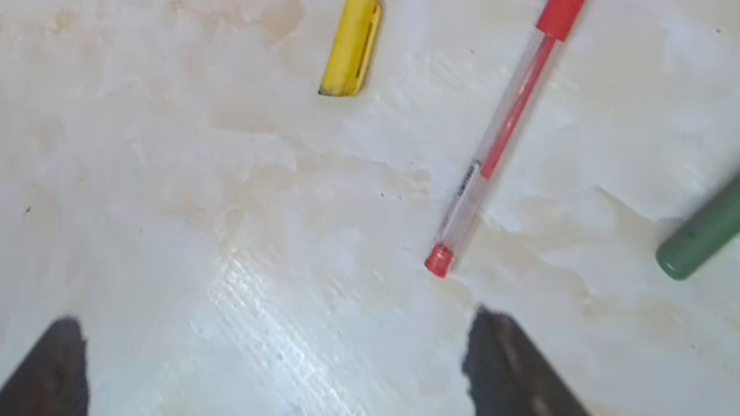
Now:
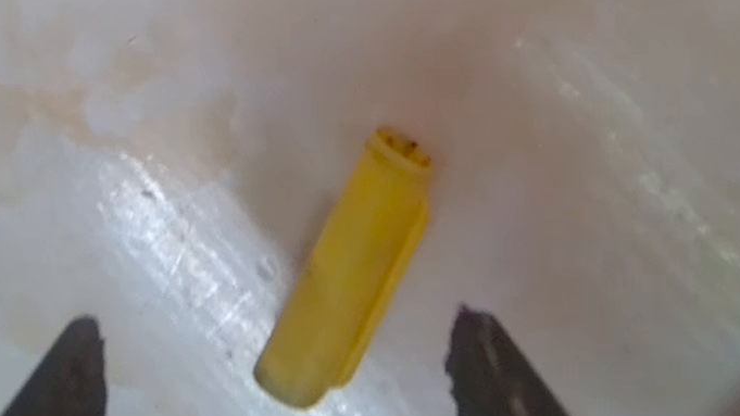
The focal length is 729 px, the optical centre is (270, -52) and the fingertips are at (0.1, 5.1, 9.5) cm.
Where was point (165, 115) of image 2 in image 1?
[274, 5]
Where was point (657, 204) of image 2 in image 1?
out of view
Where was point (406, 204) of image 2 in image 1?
[371, 1]
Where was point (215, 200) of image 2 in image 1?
[297, 36]
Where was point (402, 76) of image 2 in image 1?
out of view
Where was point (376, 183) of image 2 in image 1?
out of view
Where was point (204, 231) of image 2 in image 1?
[295, 53]
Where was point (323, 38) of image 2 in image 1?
out of view
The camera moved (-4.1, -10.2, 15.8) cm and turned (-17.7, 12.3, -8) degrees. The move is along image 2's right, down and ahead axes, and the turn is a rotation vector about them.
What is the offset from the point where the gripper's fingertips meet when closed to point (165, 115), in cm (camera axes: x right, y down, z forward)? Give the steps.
In image 1: (274, 5)
Lens distortion: small
Without the rotation = (274, 5) rotated by (17.7, -12.3, 8) degrees = (121, -236)
Parallax in y = -236 - 115 = -351 px
Pixels from centre = -236 - (-52) = -184 px
Depth = (focal length * move down - pixels from centre * move ahead) / parallax = (729 * (-10.2) - (-184) * 15.8) / (-351) = (-7435.8 - (-2907.2)) / (-351) = -4528.6 / (-351) = 12.9 cm
Right of the camera ~ -1.9 cm
Down from the camera ~ 2.8 cm
Offset = (right, down, depth) - fingertips = (-1.9, 2.8, 12.9) - (0.1, 5.1, 9.5) = (-2.0, -2.3, 3.4) cm
Is that point where the fingertips would close? no
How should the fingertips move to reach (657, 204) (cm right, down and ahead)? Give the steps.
In image 1: out of view, so can't triangulate
Estimated depth ~ 11.3 cm
Right of the camera ~ 6.0 cm
Down from the camera ~ 3.7 cm
Offset = (right, down, depth) - fingertips = (6.0, 3.7, 11.3) - (0.1, 5.1, 9.5) = (5.9, -1.4, 1.8) cm
Is that point where the fingertips would close? no
